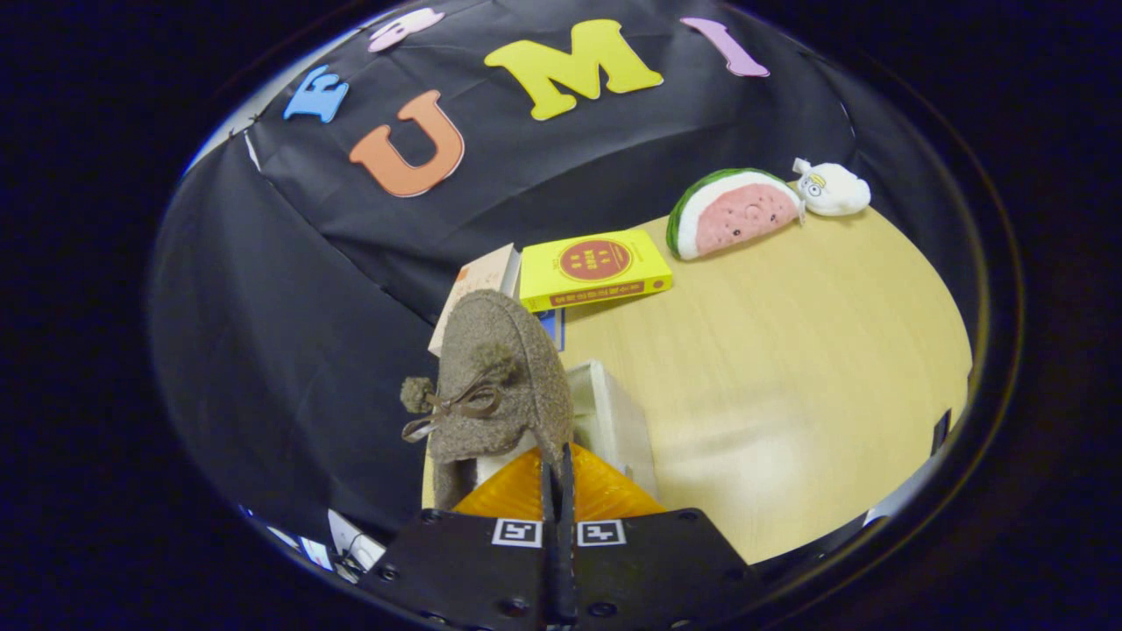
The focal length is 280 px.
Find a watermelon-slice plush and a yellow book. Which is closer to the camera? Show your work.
Watermelon-slice plush: at (742, 202), depth ≈ 38.4 cm
Yellow book: at (606, 265), depth ≈ 48.2 cm
Depths: 38.4 < 48.2
Closer: watermelon-slice plush
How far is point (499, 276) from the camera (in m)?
0.527
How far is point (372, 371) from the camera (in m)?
0.746
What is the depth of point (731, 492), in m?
0.225
